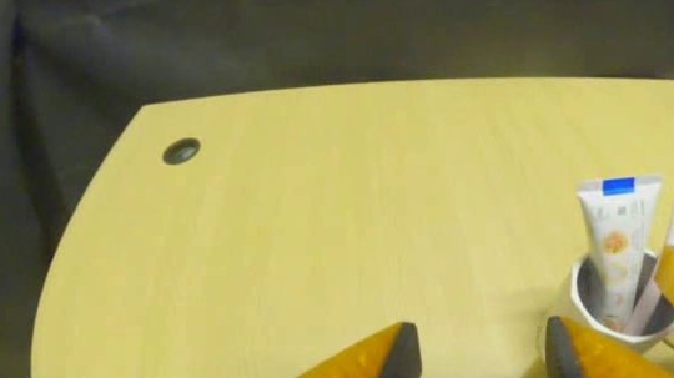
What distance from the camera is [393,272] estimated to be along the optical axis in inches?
13.78

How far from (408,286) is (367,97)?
364 mm

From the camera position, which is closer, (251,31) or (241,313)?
(241,313)

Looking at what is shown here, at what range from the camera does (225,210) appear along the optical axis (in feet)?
1.491

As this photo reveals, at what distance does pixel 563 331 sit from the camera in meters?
0.119

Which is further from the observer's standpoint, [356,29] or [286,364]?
[356,29]

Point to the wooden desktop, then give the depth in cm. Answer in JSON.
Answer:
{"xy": [311, 231], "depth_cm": 40.7}

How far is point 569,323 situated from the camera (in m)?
0.123

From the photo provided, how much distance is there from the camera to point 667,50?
19.40 inches

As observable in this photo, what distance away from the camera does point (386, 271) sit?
0.353 m

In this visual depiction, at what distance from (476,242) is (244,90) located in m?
0.484

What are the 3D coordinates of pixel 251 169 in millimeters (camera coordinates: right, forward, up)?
(-111, 506, 27)

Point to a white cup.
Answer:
[604,318]

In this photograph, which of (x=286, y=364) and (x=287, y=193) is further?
(x=287, y=193)

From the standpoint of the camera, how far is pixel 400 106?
567 millimetres

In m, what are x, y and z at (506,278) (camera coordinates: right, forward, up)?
(0.144, 0.322, -0.093)

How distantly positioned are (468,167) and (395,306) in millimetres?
218

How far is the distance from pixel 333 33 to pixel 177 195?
1.125 feet

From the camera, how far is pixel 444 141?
495 mm

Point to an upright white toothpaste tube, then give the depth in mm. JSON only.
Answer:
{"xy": [617, 237], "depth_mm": 159}
